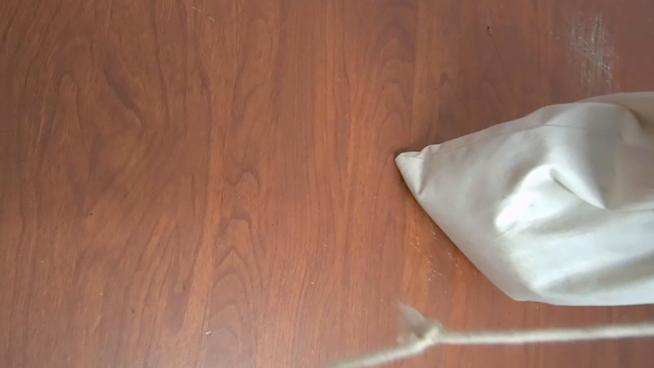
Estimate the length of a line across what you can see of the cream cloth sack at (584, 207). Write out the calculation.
True span ≈ 12.6 cm
Edges: (580, 102), (589, 304)
Apparent span = √((589 - 580)² + (304 - 102)²) = 202 px
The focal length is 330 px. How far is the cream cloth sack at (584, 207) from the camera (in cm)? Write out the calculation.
Depth = focal length × true span / apparent span = 330 × 12.6 / 202 = 20.6 cm
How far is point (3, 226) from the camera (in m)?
0.187
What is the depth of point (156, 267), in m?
0.217
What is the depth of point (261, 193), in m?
0.248
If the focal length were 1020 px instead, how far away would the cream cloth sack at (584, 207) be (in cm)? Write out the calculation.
Depth = focal length × true span / apparent span = 1020 × 12.6 / 202 = 63.6 cm
